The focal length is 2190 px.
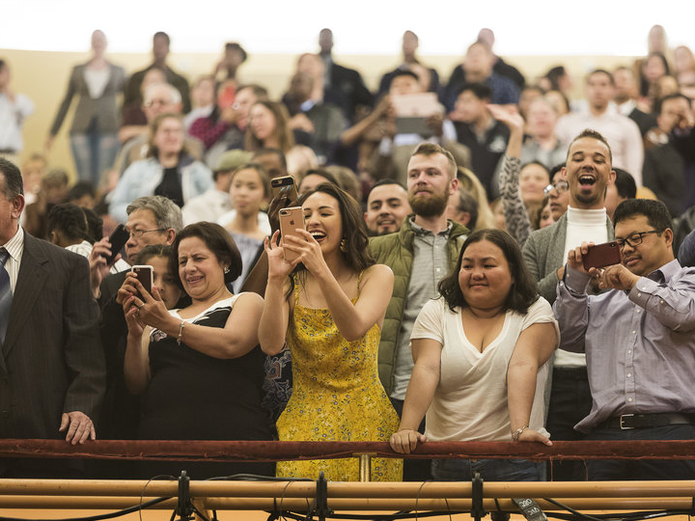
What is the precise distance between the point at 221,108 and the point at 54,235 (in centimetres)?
873

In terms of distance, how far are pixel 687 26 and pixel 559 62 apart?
5.59 feet

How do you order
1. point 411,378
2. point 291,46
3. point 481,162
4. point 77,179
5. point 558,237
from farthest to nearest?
point 291,46 → point 77,179 → point 481,162 → point 558,237 → point 411,378

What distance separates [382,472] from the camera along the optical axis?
7.40m

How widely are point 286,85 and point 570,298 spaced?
47.8ft

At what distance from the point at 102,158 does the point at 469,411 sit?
13.1 meters

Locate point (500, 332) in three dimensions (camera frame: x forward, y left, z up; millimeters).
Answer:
(7621, -533, -251)

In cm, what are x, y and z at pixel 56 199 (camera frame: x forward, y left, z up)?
(1546, 205, 43)

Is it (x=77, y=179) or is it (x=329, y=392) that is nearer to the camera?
(x=329, y=392)

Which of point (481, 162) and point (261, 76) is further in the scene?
point (261, 76)

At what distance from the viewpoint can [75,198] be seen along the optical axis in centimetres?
1485

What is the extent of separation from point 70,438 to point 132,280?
2.23 ft

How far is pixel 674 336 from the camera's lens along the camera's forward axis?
7.88m

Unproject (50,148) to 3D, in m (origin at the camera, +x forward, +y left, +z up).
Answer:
(21.16, 2.86, 1.08)

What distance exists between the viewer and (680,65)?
19059mm

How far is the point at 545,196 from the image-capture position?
39.4 ft

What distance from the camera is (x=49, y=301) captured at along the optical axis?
770 centimetres

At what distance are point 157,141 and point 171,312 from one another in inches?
293

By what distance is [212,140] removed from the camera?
58.5 feet

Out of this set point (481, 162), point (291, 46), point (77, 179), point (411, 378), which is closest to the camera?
point (411, 378)

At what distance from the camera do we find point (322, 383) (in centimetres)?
751

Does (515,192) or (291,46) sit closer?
(515,192)

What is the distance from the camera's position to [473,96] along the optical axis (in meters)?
16.8
